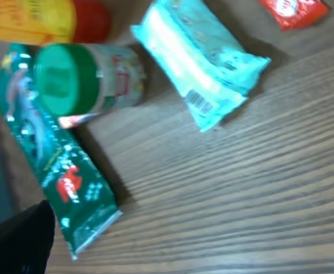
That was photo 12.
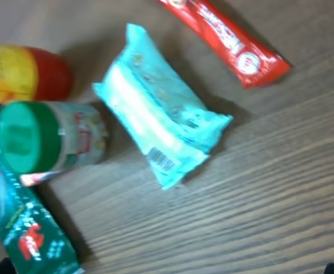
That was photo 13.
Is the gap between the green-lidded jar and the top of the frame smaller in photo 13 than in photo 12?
no
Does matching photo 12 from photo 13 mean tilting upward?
no
